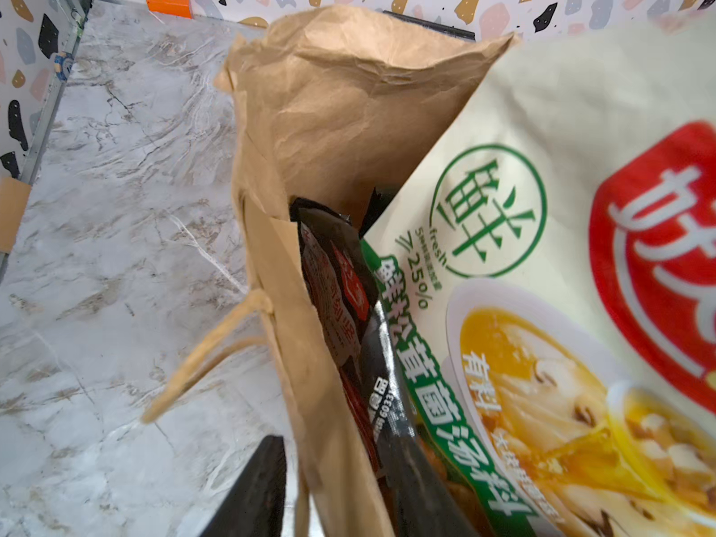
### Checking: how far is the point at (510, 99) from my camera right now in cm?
9.5

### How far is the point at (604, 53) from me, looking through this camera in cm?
7.8

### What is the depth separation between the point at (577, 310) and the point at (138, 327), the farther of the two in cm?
21.8

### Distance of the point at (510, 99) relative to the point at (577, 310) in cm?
6.1

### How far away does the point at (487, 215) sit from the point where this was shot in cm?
10.0

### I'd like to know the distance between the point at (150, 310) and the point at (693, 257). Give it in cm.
38.6

